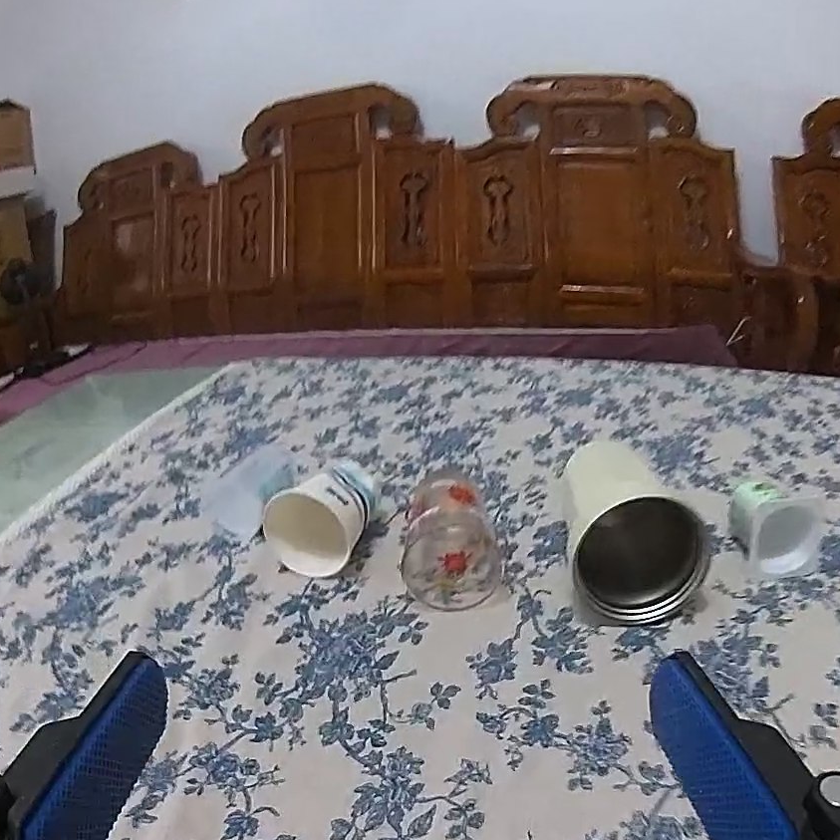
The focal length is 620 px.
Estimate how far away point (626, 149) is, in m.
1.254
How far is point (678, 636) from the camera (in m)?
0.357
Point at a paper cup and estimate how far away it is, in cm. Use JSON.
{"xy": [318, 515], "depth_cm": 43.6}
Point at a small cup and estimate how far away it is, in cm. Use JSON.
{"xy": [773, 525], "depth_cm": 37.7}
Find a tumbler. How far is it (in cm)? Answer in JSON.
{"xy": [632, 533], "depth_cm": 38.2}
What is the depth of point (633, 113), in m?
1.214
